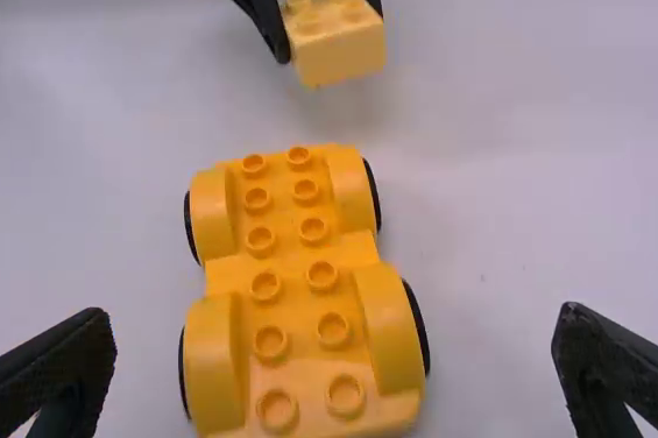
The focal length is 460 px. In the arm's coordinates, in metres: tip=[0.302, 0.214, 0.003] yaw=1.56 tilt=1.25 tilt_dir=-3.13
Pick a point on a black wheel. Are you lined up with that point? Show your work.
Black wheel: at (409, 291)
Spot straight below the gripper: (337, 374)
Offset right in the image ≈ 0.020 m
Offset up in the image ≈ 0.022 m
Image right, in the arm's axes = (cos(yaw), sin(yaw)) = (cos(1.56), sin(1.56)) = (0.011, 1.000)
Image up, in the arm's axes = (-sin(yaw), cos(yaw)) = (-1.000, 0.011)
Move = offset right × image right + offset up × image up = 0.020 × (0.011, 1.000) + 0.022 × (-1.000, 0.011) = (-0.022, 0.020) m
Target = tip + move = (0.302, 0.214) + (-0.022, 0.020) = (0.280, 0.234) m
Length of the move = √((-0.022)² + 0.020²) = 0.030 m
Lined up (within 0.02 m)? 0.030 ≥ 0.02, so no
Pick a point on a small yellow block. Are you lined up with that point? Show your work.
Small yellow block: at (335, 30)
Spot straight below the gripper: (337, 374)
Offset right in the image ≈ 0.002 m
Offset up in the image ≈ 0.099 m
Image right, in the arm's axes = (cos(yaw), sin(yaw)) = (cos(1.56), sin(1.56)) = (0.011, 1.000)
Image up, in the arm's axes = (-sin(yaw), cos(yaw)) = (-1.000, 0.011)
Move = offset right × image right + offset up × image up = 0.002 × (0.011, 1.000) + 0.099 × (-1.000, 0.011) = (-0.099, 0.003) m
Target = tip + move = (0.302, 0.214) + (-0.099, 0.003) = (0.203, 0.217) m
Length of the move = √((-0.099)² + 0.003²) = 0.099 m
Lined up (within 0.02 m)? 0.099 ≥ 0.02, so no
